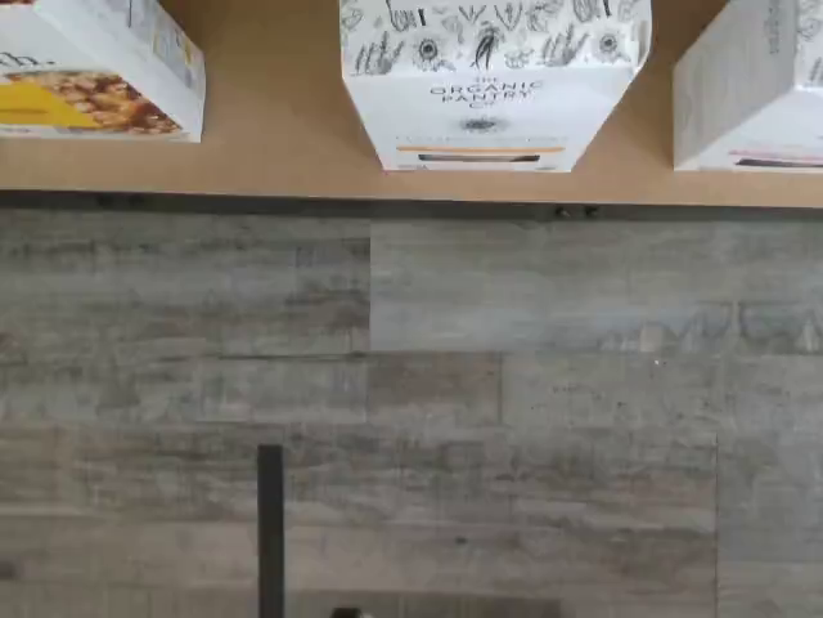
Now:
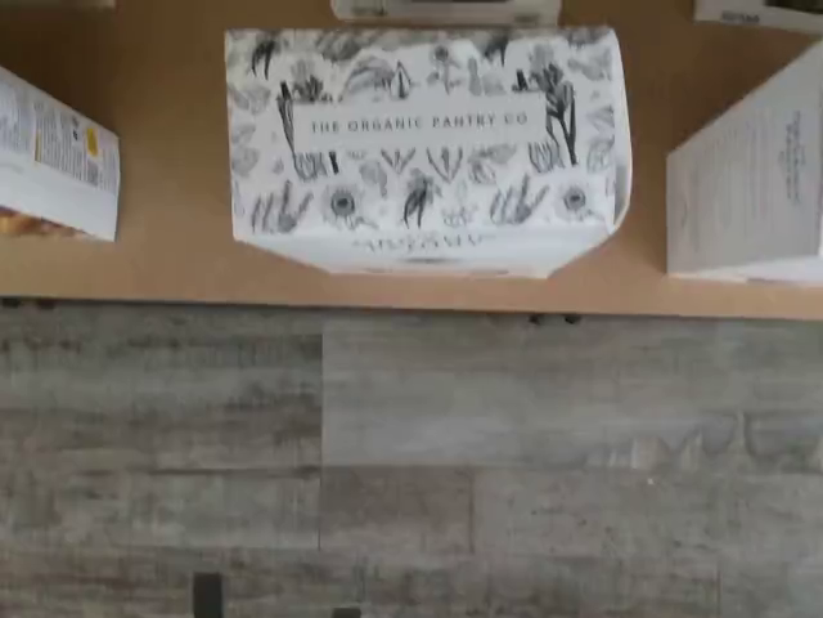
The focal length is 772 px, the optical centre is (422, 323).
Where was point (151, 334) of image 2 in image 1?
[219, 237]
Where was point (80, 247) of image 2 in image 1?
[171, 149]
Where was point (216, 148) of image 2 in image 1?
[286, 62]
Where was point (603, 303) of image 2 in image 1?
[618, 193]
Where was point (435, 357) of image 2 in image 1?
[468, 257]
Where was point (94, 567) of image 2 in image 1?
[170, 441]
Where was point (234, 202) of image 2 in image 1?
[343, 50]
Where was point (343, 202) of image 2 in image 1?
[429, 48]
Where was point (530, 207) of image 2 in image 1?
[573, 51]
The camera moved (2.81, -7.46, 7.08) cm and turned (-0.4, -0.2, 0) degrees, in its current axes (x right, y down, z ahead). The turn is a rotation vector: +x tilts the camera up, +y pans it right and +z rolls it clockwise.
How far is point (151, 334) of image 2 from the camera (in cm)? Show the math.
Same point in image 1: (219, 237)
Lens distortion: small
Without the rotation = (219, 237) rotated by (0.4, 0.2, 0) degrees = (222, 232)
Disparity in y = 232 − 334 = -102 px
Pixels from centre = 232 − 323 = -91 px
Depth = (focal length × move down − pixels from centre × move ahead) ÷ disparity = (772 × (-7.46) − (-91) × 7.08) ÷ (-102) = (-5759.12 − (-644.28)) ÷ (-102) = -5114.84 ÷ (-102) = 50.1 cm
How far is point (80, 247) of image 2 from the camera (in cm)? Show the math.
Same point in image 1: (171, 149)
Lens distortion: small
Without the rotation = (171, 149) rotated by (0.4, 0.2, 0) degrees = (174, 144)
Disparity in y = 144 − 247 = -103 px
Pixels from centre = 144 − 323 = -179 px
Depth = (focal length × move down − pixels from centre × move ahead) ÷ disparity = (772 × (-7.46) − (-179) × 7.08) ÷ (-103) = (-5759.12 − (-1267.32)) ÷ (-103) = -4491.8 ÷ (-103) = 43.6 cm
